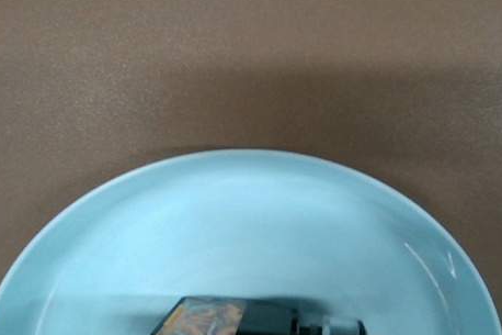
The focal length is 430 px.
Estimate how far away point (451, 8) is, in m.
0.14
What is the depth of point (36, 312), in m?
0.15
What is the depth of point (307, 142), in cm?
14.8
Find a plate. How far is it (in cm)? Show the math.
Pixel: (304, 231)
Edges: (2, 281), (483, 283)
Size in pixels = sqrt((483 - 2)**2 + (283 - 281)**2) = 481 px
Actual size ~ 15.7 cm
Depth = focal length * actual size / size in pixels = 430 * 15.7 / 481 = 14.0 cm
